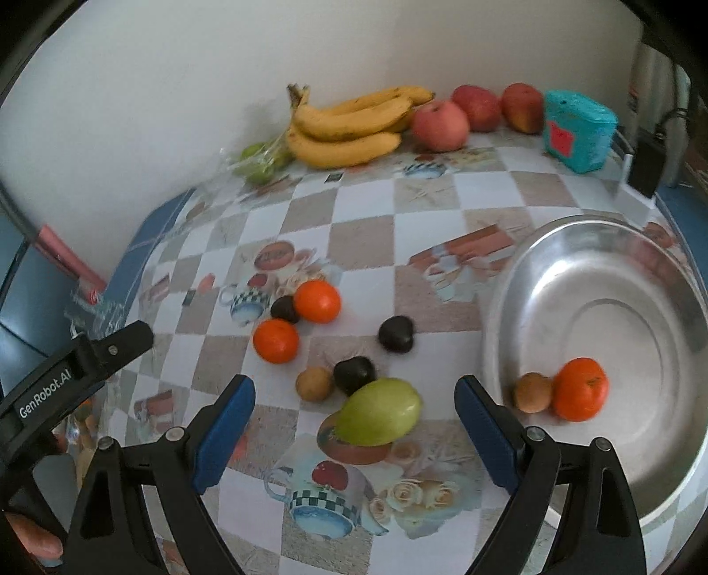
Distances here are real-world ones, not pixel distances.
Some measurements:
Based on this photo, what's the distance between the spot at pixel (417, 320) and the spot at pixel (495, 181)? Roughly is fine.
7 inches

Based on this photo, what's the distance between the spot at pixel (529, 333) and the spot at pixel (482, 136)? Roughly is fine.
11 inches

Based on this photo, what's the distance between the spot at pixel (395, 408) and the spot at pixel (256, 381)? Roughly is fine.
5 inches

Find the depth of the spot at pixel (529, 333). Roughly is fine.
6 inches

Is the camera closer to the spot at pixel (482, 136) than to the spot at pixel (495, 181)?
no

How far is the spot at pixel (395, 408) from where the picture was taken? Roughly is fine.
5 inches

Distance of the spot at pixel (256, 381) from the lens? Roughly is fine.
8 inches

